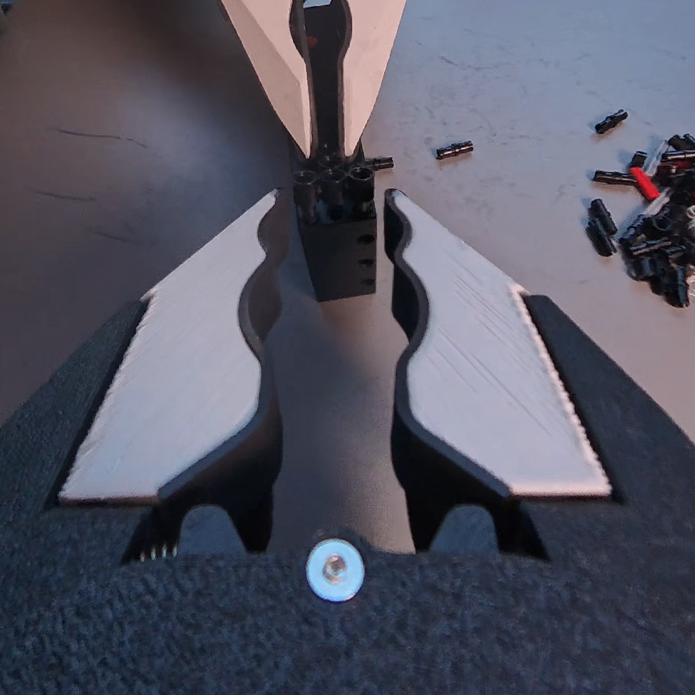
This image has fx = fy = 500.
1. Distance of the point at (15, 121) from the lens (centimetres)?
Roughly 23.8 cm.
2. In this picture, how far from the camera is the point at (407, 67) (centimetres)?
Roughly 23.7 cm.
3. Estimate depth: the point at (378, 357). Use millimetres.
Roughly 193 mm.
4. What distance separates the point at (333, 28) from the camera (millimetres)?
Roughly 172 mm.
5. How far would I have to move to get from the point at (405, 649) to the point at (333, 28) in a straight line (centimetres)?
Roughly 19.2 cm.
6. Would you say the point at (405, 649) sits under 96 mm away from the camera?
Yes.
